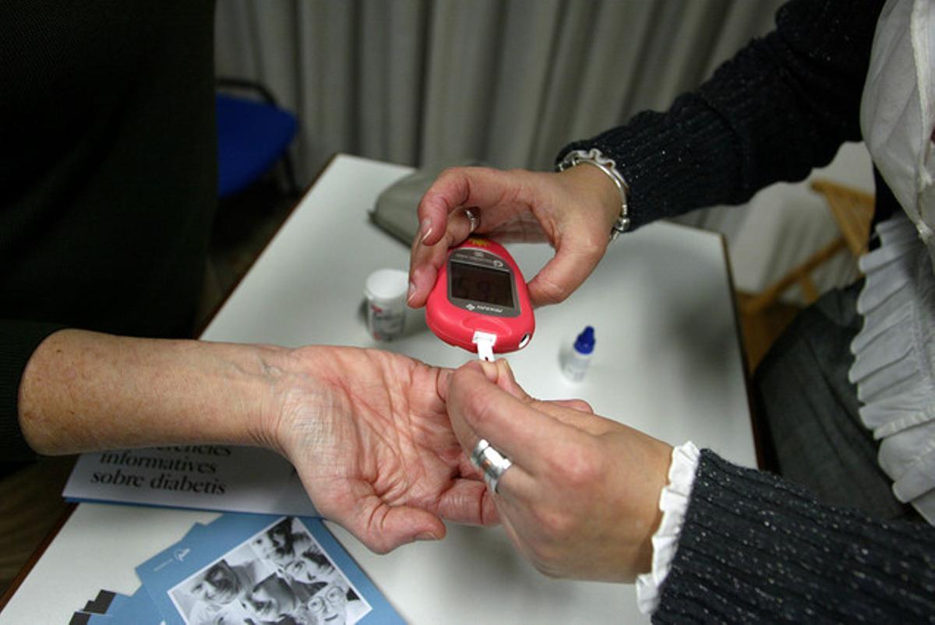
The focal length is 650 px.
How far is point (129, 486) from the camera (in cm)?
38.0
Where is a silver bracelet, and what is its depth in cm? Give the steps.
Location: (611, 173)
Endpoints: (580, 149), (629, 228)
Size in pixels = sqrt((629 - 580)**2 + (228 - 149)**2) = 93 px
Actual size ~ 6.7 cm
Depth = focal length * actual size / size in pixels = 650 * 6.7 / 93 = 46.8 cm
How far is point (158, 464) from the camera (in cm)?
39.3
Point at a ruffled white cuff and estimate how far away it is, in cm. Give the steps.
Location: (669, 523)
Endpoints: (645, 612), (690, 441)
Size in pixels = sqrt((690 - 645)**2 + (612 - 441)**2) = 177 px
Actual size ~ 8.0 cm
Depth = focal length * actual size / size in pixels = 650 * 8.0 / 177 = 29.4 cm
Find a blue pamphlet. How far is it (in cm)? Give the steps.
Location: (262, 575)
Endpoints: (136, 568), (372, 583)
Size in pixels = sqrt((372 - 136)**2 + (583 - 568)**2) = 236 px
Actual size ~ 12.9 cm
Depth = focal length * actual size / size in pixels = 650 * 12.9 / 236 = 35.5 cm
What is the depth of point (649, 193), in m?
0.47
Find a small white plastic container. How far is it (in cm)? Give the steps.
Location: (386, 303)
Endpoints: (384, 340), (388, 269)
Size in pixels = sqrt((388 - 384)**2 + (340 - 269)**2) = 71 px
Actual size ~ 5.1 cm
Depth = focal length * actual size / size in pixels = 650 * 5.1 / 71 = 46.7 cm
